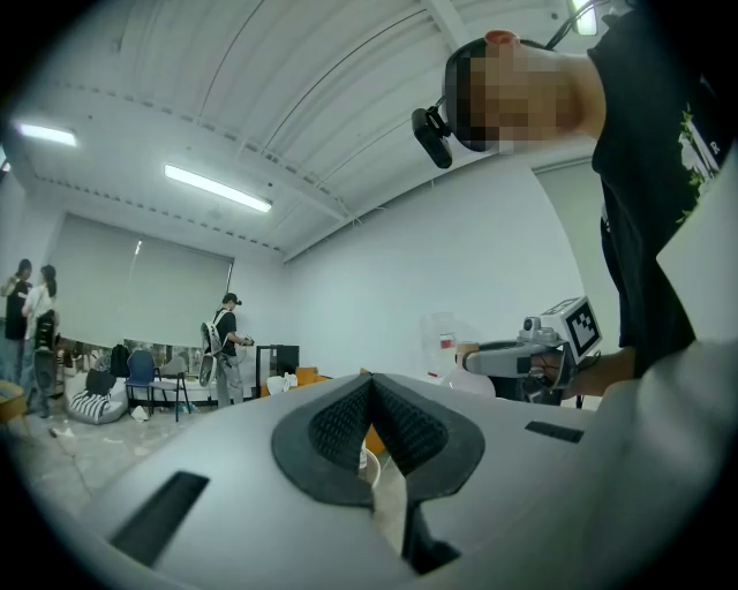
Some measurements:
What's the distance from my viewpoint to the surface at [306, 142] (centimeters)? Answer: Estimated at 139.6 centimeters.
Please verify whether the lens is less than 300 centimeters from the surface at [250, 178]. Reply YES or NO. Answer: YES
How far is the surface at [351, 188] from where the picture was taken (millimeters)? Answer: The surface at [351, 188] sits about 2098 millimeters away.
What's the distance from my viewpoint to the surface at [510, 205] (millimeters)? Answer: The surface at [510, 205] sits about 1243 millimeters away.
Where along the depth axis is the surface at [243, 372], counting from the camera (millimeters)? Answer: 2715 millimeters.
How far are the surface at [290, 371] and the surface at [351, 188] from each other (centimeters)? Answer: Around 305.4 centimeters.
